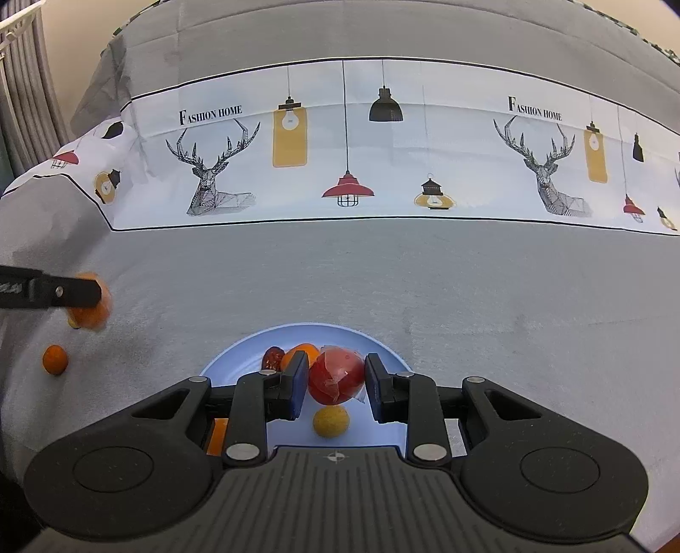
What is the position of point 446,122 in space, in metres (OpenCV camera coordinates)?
(0.190, -0.287, 0.485)

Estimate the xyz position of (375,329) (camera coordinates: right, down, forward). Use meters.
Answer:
(0.038, 0.044, 0.318)

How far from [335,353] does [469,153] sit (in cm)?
49.8

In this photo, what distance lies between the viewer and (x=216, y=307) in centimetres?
35.3

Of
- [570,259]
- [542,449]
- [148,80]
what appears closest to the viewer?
[542,449]

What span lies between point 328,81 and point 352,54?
0.068 meters

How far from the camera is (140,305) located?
0.357 metres

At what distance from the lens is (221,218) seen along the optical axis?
19.13 inches

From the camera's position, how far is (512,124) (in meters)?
0.473

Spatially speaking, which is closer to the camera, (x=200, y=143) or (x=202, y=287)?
(x=202, y=287)

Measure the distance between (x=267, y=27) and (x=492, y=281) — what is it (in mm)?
571

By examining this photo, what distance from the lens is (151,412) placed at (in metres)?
0.071

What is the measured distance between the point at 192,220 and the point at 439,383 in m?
0.447

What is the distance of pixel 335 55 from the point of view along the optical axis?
45.7cm

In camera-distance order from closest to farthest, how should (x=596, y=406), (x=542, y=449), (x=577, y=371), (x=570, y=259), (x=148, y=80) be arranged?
(x=542, y=449), (x=596, y=406), (x=577, y=371), (x=570, y=259), (x=148, y=80)

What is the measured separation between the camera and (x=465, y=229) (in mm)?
433

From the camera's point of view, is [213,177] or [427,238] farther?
[213,177]

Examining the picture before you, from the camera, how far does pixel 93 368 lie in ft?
0.931

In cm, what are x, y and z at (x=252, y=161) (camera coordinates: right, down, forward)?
(-15.4, -22.3, 52.7)

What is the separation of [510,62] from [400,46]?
0.215m

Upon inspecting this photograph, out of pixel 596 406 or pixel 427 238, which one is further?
pixel 427 238

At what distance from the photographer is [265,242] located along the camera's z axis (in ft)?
1.432

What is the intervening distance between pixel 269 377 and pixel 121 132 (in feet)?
2.262
